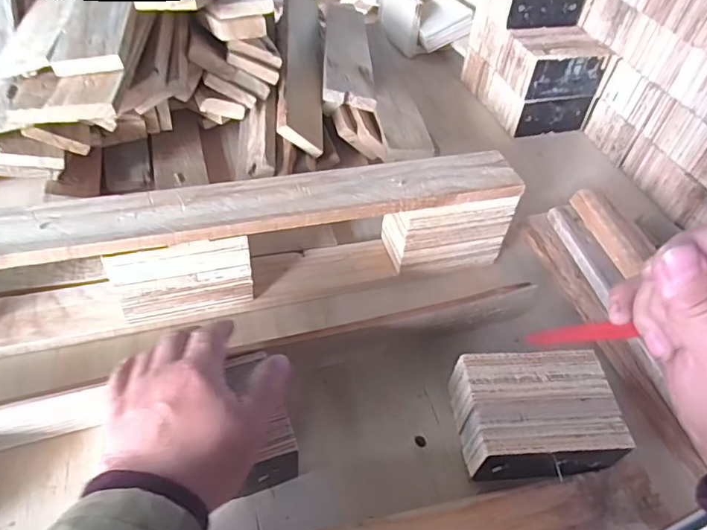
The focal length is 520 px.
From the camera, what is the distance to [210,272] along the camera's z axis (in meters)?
0.477

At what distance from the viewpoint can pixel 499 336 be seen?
20.79 inches

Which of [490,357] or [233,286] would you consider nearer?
[490,357]

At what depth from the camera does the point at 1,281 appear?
533 mm

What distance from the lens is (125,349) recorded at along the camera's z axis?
496mm

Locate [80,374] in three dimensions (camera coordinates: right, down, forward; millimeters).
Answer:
(-252, 101, 480)

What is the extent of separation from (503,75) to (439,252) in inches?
14.85

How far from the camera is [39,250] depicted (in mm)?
405

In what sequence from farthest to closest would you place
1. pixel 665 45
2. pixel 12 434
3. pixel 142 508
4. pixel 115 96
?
1. pixel 665 45
2. pixel 115 96
3. pixel 12 434
4. pixel 142 508

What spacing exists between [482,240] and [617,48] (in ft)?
1.295

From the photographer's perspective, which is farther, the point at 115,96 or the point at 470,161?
the point at 470,161

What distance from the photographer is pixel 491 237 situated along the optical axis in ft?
1.842

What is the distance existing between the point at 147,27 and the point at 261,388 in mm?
413

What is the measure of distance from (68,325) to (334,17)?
61.1 centimetres

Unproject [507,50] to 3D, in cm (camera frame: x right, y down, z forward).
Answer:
(22.5, -31.3, 76.1)

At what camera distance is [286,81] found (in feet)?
2.095

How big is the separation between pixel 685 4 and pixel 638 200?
237 mm

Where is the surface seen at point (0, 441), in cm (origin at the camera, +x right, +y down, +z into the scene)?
(-27.7, 13.9, 40.8)

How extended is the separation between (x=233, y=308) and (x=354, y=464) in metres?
0.191

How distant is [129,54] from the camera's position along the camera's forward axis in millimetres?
486

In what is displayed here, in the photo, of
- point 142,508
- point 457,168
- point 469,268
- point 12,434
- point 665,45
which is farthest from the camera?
point 665,45

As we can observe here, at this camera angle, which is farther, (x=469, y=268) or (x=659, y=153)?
(x=659, y=153)

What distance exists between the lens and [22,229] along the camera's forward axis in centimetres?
42.2
